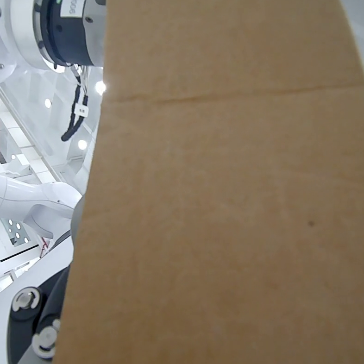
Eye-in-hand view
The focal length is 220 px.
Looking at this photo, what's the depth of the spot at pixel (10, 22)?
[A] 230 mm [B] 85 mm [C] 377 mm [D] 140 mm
D

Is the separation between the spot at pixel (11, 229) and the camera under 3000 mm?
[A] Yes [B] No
B

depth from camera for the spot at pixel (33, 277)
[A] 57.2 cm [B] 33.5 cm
B

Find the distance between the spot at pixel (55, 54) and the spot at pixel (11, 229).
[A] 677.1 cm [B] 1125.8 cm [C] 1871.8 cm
A

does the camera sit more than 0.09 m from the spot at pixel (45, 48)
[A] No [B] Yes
B

